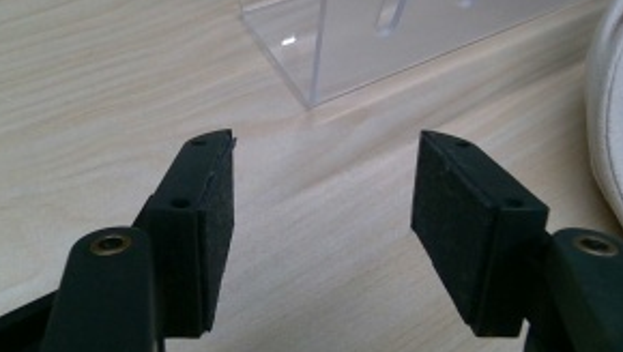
Please tell me whether pixel (540, 33) or pixel (99, 215) is farther from the camera.
Pixel (540, 33) sits farther back.
How far away does pixel (125, 89) sit from the point where this was shot? Report lengths in cm.
It's 18cm away.
How much further from the lens than pixel (155, 254) is pixel (301, 44)? Report lengths in cm.
Depth difference is 13cm.
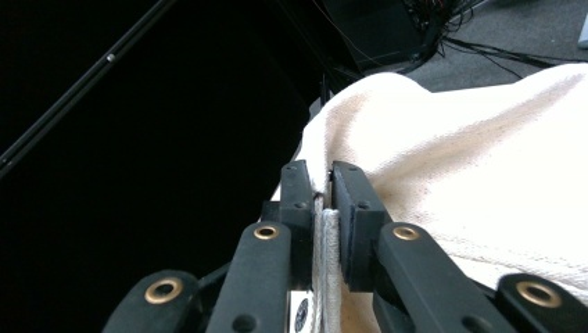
Please tell me whether pixel (352, 64) or pixel (50, 224) is farther from the camera.
Pixel (352, 64) sits farther back.
How far away does pixel (157, 237) sit from the point where this was shot? Report lengths in cm.
It's 114cm away.
How much further from the lens than pixel (228, 68) is pixel (293, 120)? Report lengths in cm.
Depth difference is 28cm.
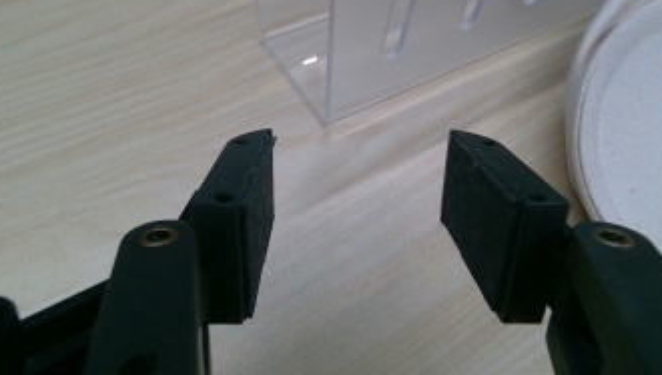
Please tell me whether pixel (289, 301) or pixel (55, 335) is farther from the camera.
Pixel (289, 301) sits farther back.
How far away does pixel (149, 97) sit from the point where this was shot? Report lengths in cm.
It's 19cm away.
How much further from the lens than pixel (612, 243) is pixel (530, 25)? Report lengths in cm.
Depth difference is 14cm.
